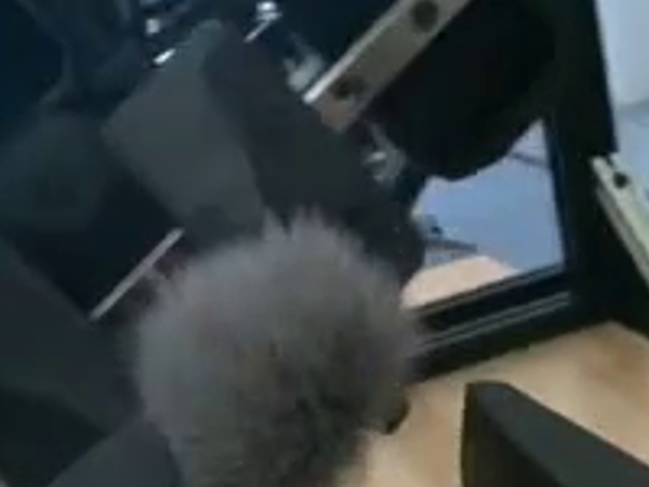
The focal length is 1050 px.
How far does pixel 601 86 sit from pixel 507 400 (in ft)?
1.871

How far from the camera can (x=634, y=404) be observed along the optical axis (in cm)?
57.6

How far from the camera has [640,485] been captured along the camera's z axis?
0.269 feet

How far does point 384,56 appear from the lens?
0.201m

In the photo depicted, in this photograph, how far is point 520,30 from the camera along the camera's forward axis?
208 millimetres

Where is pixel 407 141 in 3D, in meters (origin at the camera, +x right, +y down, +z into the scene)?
(0.016, -0.020, 0.209)

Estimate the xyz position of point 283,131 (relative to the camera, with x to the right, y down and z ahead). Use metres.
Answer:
(-0.007, -0.019, 0.179)

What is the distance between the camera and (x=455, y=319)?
2.267ft

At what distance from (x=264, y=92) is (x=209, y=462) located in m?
0.104

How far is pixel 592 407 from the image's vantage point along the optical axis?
0.581 metres

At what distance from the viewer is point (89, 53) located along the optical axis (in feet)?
0.634

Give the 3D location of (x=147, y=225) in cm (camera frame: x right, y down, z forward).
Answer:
(-3.1, -0.3, 18.1)

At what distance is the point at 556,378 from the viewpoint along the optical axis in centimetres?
62.3

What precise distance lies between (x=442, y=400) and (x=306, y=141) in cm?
46.2

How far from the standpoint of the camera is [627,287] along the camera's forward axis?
2.181 ft

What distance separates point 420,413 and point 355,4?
0.440m

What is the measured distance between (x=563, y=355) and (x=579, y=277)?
5.5 cm
